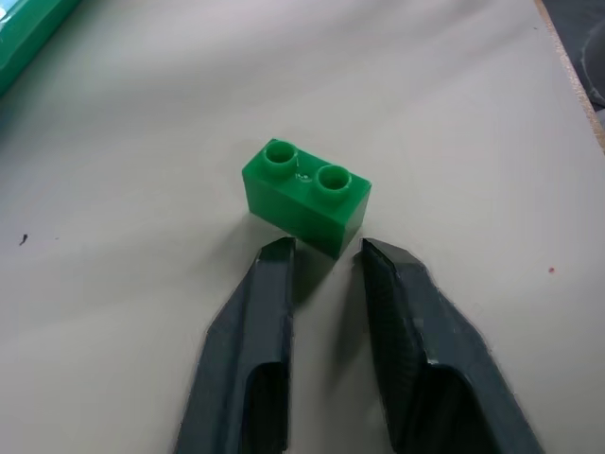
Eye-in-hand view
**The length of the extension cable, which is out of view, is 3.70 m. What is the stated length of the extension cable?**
3.70 m

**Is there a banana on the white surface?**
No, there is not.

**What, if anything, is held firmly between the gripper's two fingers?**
Nothing is held.

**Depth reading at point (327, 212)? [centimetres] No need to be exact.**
9 centimetres

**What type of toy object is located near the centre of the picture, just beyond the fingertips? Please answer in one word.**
Brick

